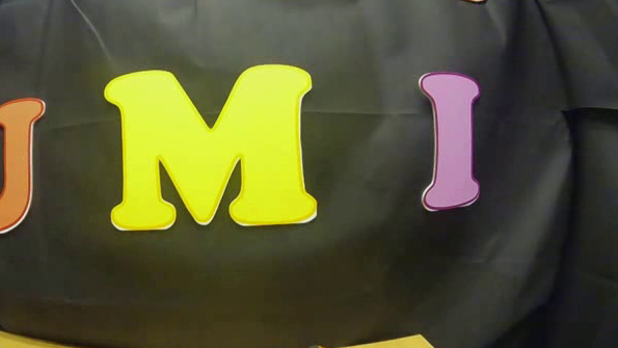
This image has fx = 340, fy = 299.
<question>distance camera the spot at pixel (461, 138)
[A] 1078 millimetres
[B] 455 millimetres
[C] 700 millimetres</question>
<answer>[C]</answer>
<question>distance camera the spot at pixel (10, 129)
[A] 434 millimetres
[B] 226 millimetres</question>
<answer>[A]</answer>
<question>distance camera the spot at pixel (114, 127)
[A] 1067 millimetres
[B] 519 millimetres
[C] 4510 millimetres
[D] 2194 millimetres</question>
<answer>[B]</answer>
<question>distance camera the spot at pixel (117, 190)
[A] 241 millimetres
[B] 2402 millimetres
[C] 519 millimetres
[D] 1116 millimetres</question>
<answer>[C]</answer>
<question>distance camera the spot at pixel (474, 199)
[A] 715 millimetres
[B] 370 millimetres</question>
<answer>[A]</answer>
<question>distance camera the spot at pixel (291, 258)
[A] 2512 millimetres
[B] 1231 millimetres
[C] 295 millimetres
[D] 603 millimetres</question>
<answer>[D]</answer>
